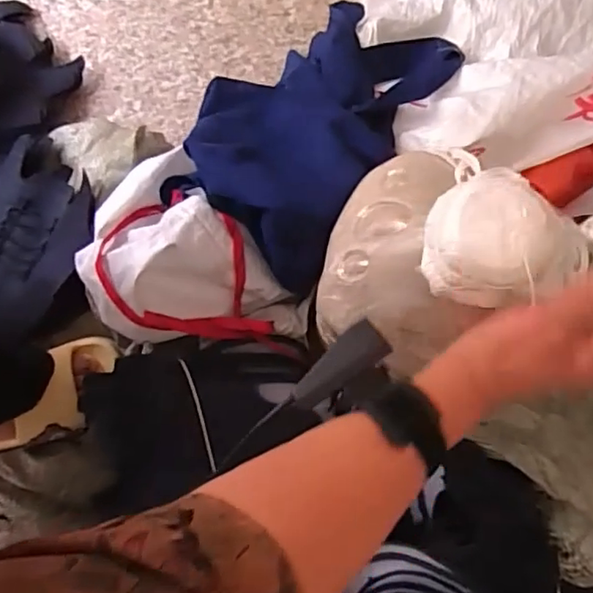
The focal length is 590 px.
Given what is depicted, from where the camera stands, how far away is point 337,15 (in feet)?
2.378

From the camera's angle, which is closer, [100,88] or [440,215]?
[440,215]

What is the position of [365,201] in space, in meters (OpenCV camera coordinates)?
(0.054, -0.075, 0.460)

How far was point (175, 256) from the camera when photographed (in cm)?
55.7

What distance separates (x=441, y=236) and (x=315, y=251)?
19.3 cm

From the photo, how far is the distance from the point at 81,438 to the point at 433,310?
45.8 centimetres

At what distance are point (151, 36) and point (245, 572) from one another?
771 millimetres

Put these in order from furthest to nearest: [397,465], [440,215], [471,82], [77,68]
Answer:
[77,68] → [471,82] → [440,215] → [397,465]

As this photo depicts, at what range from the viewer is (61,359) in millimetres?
672

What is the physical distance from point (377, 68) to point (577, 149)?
0.842 feet

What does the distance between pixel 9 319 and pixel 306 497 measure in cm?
52.5

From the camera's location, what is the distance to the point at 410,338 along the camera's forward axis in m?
0.427

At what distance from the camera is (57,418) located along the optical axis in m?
0.657

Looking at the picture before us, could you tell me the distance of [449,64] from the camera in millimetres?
703

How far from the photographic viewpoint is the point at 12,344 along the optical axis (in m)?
0.685

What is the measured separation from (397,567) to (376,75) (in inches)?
21.77

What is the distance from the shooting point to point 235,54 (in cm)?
81.8

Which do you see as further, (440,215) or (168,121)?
(168,121)

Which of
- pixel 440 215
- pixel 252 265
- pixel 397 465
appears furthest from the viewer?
pixel 252 265

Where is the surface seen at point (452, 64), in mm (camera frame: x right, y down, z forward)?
(188, -280, 702)

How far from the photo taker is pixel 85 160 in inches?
27.45

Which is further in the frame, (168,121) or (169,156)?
(168,121)

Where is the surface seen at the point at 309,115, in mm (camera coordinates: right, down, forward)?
(14, -193, 623)
